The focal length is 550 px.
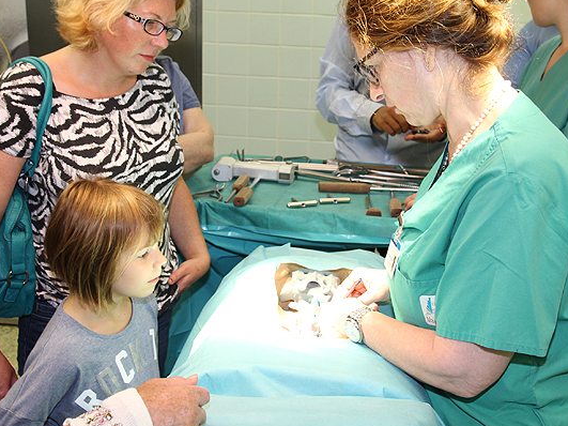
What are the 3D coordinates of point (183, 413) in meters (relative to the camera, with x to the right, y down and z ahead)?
(-0.18, 0.36, 1.01)

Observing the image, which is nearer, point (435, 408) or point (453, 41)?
point (453, 41)

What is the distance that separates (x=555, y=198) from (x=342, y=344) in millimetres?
584

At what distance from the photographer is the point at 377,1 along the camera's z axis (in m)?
1.07

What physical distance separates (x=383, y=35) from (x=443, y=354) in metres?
0.63

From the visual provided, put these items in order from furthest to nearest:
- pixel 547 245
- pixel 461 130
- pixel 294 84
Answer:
pixel 294 84
pixel 461 130
pixel 547 245

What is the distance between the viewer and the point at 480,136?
107cm

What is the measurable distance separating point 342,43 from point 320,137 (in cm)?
115

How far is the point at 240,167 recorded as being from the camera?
8.24 feet

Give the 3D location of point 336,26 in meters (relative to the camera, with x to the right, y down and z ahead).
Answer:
(0.28, -0.99, 2.90)

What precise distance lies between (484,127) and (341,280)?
0.70 m

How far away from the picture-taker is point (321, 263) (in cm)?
176

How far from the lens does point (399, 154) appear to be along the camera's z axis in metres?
2.89

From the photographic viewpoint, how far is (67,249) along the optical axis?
50.8 inches

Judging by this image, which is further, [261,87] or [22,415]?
[261,87]

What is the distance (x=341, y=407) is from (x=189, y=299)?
1382 mm

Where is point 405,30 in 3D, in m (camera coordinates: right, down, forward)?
(0.24, -0.35, 1.06)

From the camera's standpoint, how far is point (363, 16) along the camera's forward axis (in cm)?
111

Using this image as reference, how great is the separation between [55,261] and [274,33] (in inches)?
112

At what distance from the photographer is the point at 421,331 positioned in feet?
3.78

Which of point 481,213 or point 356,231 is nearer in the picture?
point 481,213

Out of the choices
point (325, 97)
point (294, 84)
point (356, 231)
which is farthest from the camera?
point (294, 84)

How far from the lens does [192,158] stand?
2.20 m
